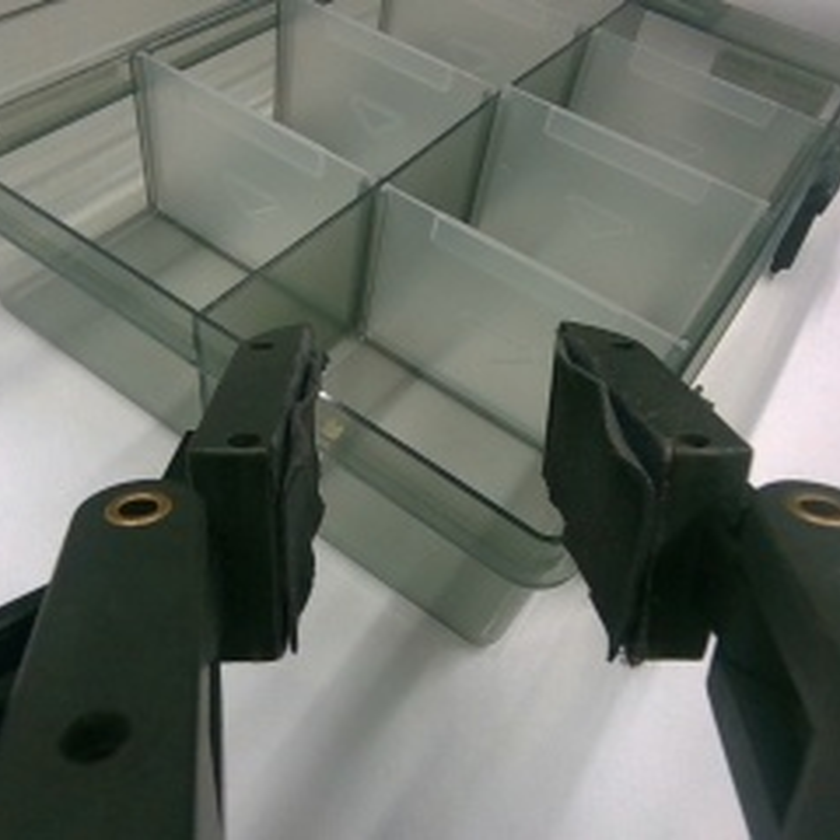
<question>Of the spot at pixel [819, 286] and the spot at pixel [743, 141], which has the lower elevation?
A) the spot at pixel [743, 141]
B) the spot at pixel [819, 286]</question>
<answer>B</answer>
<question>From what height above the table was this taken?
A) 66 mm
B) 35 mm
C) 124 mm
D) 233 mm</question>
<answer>C</answer>
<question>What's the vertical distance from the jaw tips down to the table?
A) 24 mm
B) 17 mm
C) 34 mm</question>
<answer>C</answer>
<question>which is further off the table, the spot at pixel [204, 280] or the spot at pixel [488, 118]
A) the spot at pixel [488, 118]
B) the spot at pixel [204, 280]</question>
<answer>A</answer>
